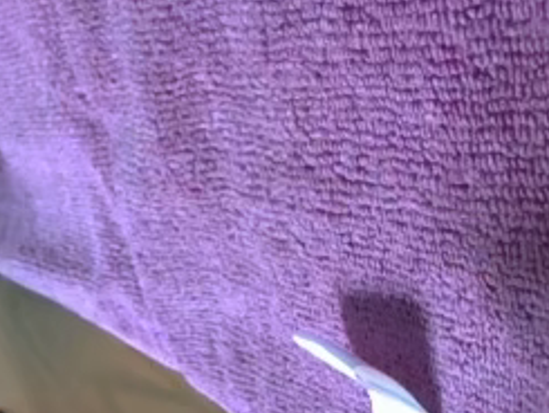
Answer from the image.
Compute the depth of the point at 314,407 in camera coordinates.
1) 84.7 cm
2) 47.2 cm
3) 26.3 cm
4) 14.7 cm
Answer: 4) 14.7 cm
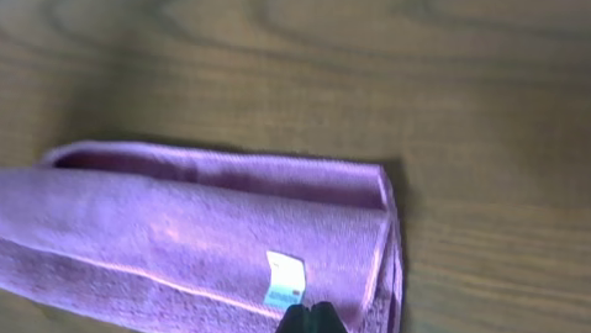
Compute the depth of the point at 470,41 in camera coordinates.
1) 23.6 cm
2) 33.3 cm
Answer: 1) 23.6 cm
